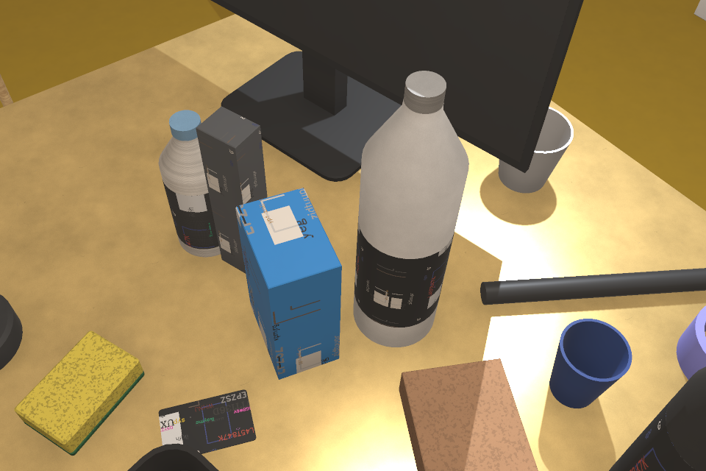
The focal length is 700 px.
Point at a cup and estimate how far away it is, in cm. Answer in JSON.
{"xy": [590, 358], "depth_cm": 69.6}
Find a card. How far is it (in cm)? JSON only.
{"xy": [209, 422], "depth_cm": 67.0}
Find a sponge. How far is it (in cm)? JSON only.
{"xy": [80, 392], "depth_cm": 65.4}
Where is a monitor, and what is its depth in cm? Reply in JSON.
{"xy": [390, 44], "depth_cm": 76.7}
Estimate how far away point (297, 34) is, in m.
0.86
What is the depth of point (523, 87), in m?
0.69
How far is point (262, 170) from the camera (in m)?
0.68
